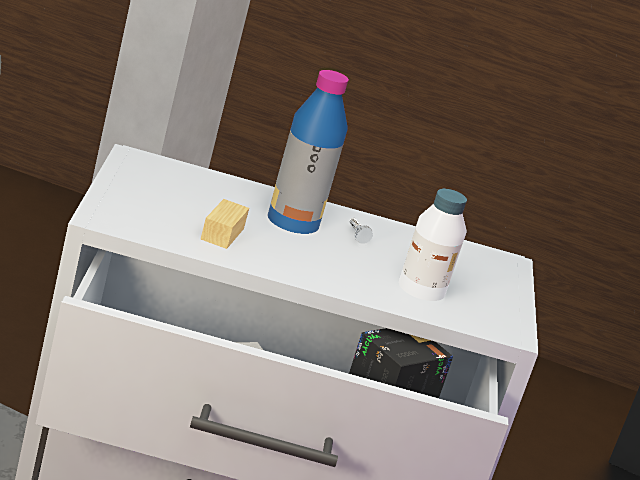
pixel column 591, row 295 camera distance: 4.4 meters
the bottle located at column 435, row 247–pixel column 591, row 295 distance: 3.0 meters
pixel column 597, row 61 depth from viewpoint: 4.2 meters
the block located at column 224, row 223 distance from viewpoint: 1.5 meters
the bottle located at column 435, row 247 depth from viewpoint: 1.5 meters
